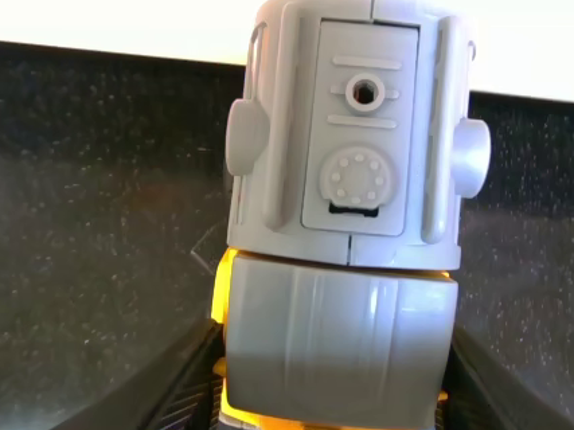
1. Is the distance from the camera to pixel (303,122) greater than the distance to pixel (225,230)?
No
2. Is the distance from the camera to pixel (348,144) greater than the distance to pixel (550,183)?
No
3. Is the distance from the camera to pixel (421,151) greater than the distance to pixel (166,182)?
No
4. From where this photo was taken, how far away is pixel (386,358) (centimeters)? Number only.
7.9
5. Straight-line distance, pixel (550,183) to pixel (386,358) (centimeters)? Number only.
20.9
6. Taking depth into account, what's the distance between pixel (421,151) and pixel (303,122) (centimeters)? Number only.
2.2
